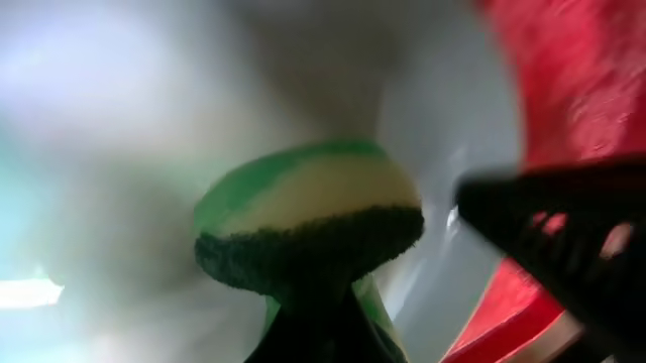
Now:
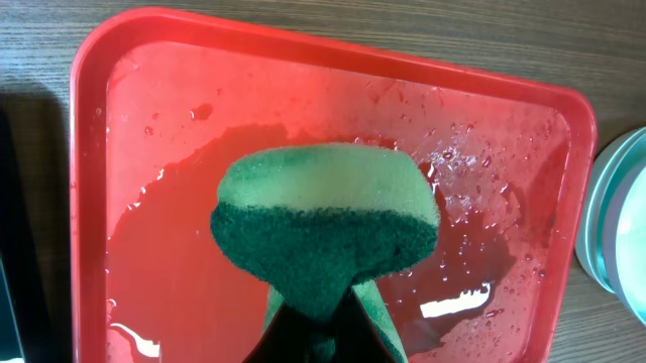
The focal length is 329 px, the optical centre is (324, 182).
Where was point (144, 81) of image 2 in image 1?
out of view
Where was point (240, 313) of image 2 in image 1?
out of view
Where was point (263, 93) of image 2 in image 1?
out of view
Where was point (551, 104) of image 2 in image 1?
out of view
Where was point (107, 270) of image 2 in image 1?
out of view
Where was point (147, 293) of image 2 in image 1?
out of view
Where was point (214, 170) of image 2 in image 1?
out of view
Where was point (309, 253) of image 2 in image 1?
moved
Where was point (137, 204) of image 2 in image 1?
out of view
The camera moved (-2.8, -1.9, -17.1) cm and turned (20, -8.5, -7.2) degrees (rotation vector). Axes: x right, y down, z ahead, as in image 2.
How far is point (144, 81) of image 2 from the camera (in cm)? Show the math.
Same point in image 1: out of view, so can't triangulate
Depth by eye ≈ 19.4 cm
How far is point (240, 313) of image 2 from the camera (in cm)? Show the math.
Same point in image 1: out of view, so can't triangulate
Depth by eye ≈ 23.6 cm
